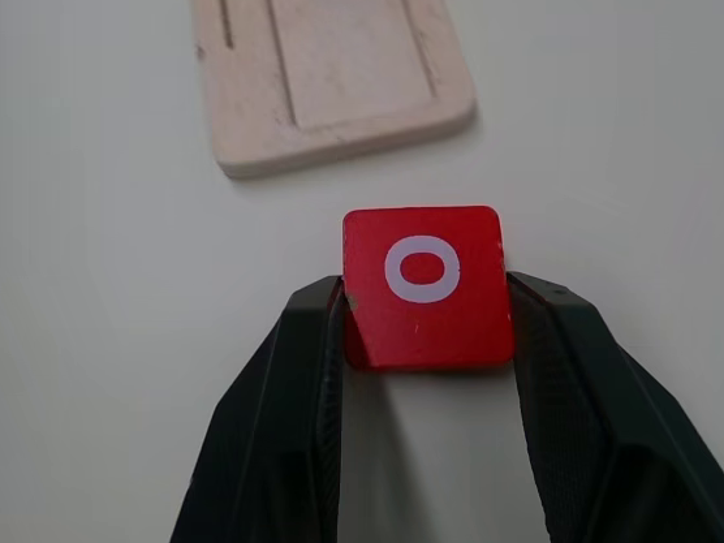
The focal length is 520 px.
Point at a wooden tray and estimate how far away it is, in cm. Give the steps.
Location: (328, 48)
Edges: (198, 57), (447, 16)
Apparent size = sqrt((447 - 198)**2 + (57 - 16)**2) = 252 px
True size ~ 5.7 cm
Distance = focal length * true size / apparent size = 520 * 5.7 / 252 = 11.8 cm
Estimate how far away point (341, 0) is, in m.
0.119
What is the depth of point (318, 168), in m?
0.111
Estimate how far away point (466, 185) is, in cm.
11.0
